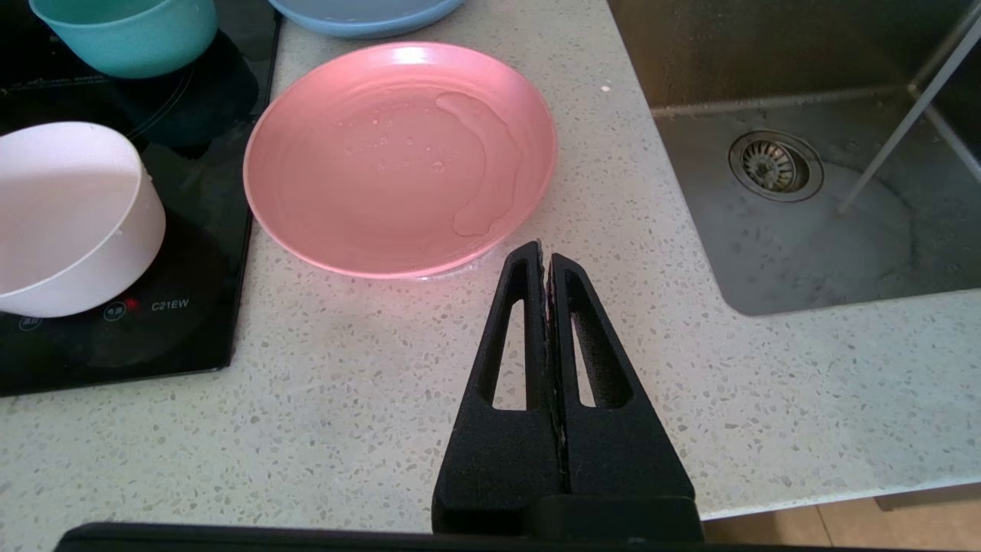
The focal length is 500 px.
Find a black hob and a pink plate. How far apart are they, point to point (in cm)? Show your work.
Black hob: pixel (158, 332), depth ≈ 29.1 cm
Pink plate: pixel (403, 150), depth ≈ 36.5 cm
Gap in the image plane ≈ 18.2 cm
Depth gap = 36.5 - 29.1 = 7.4 cm
Distance = sqrt(gap in the image plane^2 + depth gap^2) = sqrt(18.2^2 + 7.4^2) = 19.6 cm
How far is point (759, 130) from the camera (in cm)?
64.3
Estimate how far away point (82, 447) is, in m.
0.264
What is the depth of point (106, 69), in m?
0.384
